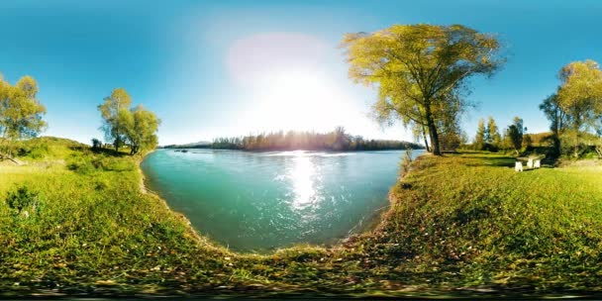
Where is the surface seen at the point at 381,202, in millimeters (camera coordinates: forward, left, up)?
(9602, -2844, -1832)

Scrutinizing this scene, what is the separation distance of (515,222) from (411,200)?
2.96 meters

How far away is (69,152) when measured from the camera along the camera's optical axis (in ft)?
30.2

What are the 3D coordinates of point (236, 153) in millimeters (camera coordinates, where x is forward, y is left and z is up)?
(14492, 3450, -184)

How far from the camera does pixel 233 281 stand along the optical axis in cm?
428

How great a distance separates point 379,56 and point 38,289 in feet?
50.1

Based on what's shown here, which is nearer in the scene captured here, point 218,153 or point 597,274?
point 597,274

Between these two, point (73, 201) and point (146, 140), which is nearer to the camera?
point (73, 201)

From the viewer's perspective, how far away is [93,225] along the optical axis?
652 centimetres

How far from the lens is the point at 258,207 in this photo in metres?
8.73

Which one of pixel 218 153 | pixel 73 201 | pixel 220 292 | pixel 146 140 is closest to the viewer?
pixel 220 292

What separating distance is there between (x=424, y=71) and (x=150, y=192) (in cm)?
1399

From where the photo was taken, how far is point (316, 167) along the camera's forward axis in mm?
13742

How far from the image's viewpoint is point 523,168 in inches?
422

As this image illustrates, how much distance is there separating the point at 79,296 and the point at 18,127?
25.3ft

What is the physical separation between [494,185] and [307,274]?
7897 millimetres

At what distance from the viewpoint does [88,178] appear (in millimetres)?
9312

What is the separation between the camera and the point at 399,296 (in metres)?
3.37

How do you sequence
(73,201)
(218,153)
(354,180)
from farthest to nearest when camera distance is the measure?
(218,153), (354,180), (73,201)

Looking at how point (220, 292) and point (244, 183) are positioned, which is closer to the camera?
point (220, 292)

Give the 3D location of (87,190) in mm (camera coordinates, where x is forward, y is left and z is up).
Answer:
(8594, 6731, -1265)

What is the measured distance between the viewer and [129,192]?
9281 millimetres

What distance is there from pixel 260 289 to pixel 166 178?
9.72 metres
